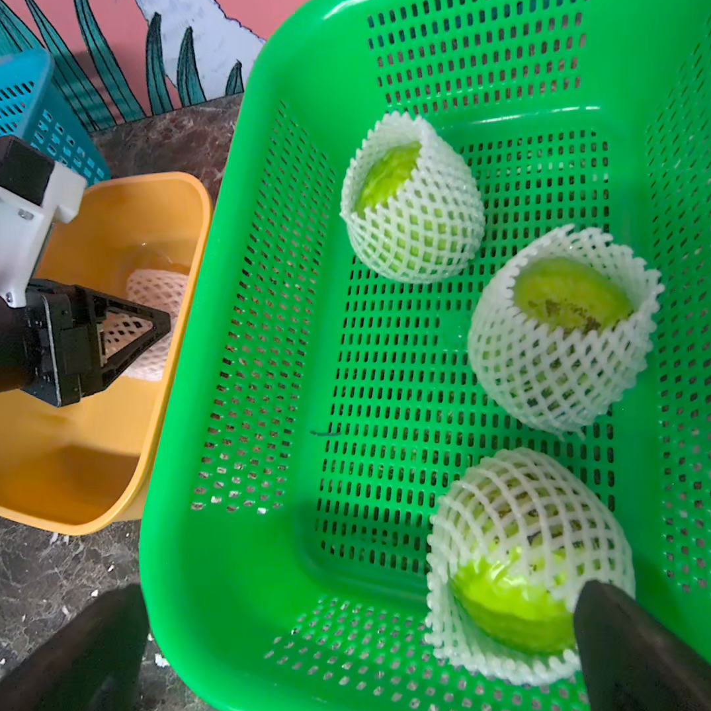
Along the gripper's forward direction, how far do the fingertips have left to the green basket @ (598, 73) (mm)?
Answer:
264
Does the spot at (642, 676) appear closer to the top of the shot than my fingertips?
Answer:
no
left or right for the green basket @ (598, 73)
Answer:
right
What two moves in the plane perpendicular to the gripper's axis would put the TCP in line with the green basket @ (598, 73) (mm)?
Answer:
right: 152, up: 113
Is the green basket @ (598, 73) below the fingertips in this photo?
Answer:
no
